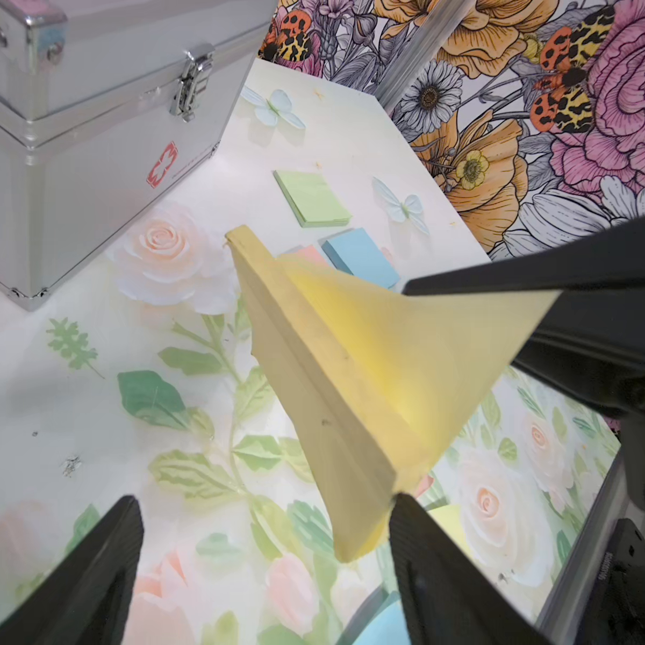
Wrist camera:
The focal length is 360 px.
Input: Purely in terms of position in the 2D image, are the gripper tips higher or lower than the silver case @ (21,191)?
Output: lower
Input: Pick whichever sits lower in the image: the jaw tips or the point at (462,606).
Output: the point at (462,606)
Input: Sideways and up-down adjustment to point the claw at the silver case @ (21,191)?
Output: left: 10.7 cm; up: 6.1 cm
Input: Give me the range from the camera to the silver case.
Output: 15.5 cm
